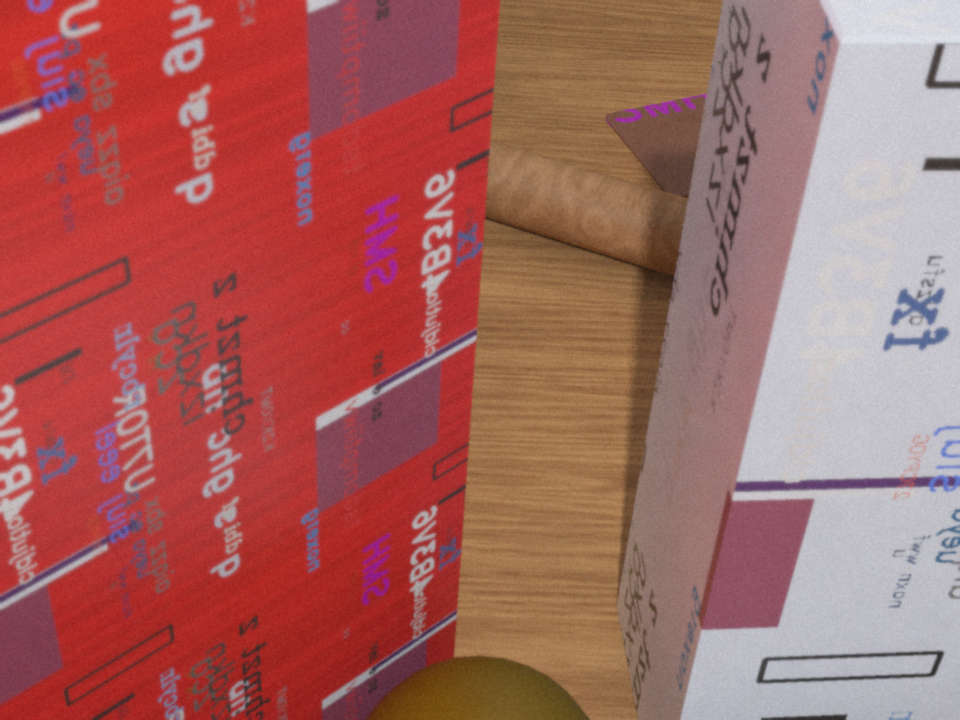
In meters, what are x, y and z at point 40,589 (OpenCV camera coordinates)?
(-0.069, 0.036, 0.253)

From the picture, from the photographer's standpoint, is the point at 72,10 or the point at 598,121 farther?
the point at 598,121

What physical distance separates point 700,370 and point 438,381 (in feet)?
0.19

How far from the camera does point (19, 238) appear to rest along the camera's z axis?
0.21 m

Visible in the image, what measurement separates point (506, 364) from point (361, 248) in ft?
0.74

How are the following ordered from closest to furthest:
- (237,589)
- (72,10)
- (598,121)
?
(72,10) < (237,589) < (598,121)

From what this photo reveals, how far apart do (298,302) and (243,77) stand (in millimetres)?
46

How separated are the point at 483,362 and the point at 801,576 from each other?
0.19 m

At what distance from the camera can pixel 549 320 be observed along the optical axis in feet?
1.65

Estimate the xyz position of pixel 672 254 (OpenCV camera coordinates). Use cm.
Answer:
(6.1, -3.3, 50.6)

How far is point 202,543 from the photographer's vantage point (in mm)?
276

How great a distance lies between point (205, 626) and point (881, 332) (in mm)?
130

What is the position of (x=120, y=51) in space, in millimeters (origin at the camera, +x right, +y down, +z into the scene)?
(-46, -40, 206)

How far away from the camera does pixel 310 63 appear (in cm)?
23.1

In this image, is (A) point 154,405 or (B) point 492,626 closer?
(A) point 154,405

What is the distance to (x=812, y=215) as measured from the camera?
0.25m

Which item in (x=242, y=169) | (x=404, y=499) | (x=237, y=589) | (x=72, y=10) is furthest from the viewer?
(x=404, y=499)

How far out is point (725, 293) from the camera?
0.987ft

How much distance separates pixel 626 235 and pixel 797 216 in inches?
10.04

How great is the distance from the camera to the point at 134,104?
212 millimetres

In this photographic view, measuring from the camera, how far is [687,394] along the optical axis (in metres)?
0.33

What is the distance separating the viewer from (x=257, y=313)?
0.25 metres

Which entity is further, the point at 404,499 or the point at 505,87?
the point at 505,87
